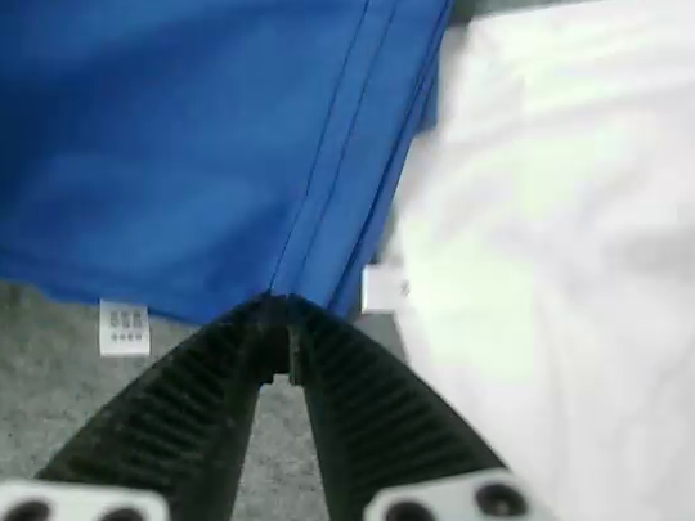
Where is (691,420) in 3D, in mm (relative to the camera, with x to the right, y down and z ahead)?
(118, 55, 210)

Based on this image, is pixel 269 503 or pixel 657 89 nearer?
pixel 657 89

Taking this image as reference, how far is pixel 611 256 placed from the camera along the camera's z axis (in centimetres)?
19.9

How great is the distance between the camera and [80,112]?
7.09 inches

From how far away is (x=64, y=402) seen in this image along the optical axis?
0.702 feet

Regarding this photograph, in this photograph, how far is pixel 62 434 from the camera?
218mm

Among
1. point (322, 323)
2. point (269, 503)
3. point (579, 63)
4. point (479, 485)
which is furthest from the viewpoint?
point (269, 503)

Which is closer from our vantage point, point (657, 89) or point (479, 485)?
point (479, 485)

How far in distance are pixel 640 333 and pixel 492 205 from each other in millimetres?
67

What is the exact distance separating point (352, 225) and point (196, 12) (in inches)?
3.15

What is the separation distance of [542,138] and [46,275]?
170 mm

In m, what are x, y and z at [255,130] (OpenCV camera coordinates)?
(-0.029, -0.042, 0.184)

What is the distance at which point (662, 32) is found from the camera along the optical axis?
0.18m

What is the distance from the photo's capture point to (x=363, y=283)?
198 mm

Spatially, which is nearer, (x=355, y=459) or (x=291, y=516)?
(x=355, y=459)

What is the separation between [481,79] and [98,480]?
0.15 metres

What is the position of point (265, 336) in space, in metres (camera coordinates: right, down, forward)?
(-0.017, 0.016, 0.122)

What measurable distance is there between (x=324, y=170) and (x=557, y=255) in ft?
0.27

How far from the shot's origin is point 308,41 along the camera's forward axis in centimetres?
17.6

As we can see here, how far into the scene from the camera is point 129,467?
8.4 centimetres

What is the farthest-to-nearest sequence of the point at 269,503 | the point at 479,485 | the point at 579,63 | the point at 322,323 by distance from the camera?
1. the point at 269,503
2. the point at 579,63
3. the point at 322,323
4. the point at 479,485

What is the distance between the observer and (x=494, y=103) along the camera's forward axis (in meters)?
0.18

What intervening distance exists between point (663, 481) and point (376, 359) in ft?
0.52
